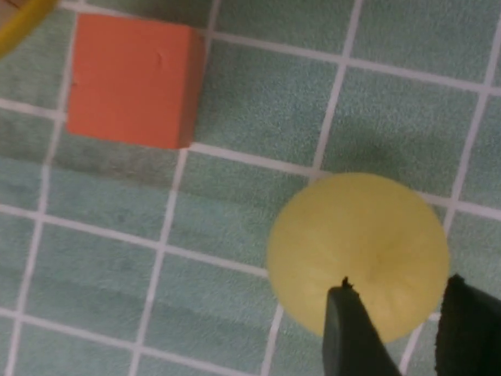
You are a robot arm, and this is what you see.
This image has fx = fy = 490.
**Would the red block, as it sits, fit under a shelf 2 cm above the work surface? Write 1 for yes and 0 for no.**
0

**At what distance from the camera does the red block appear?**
14.9 cm

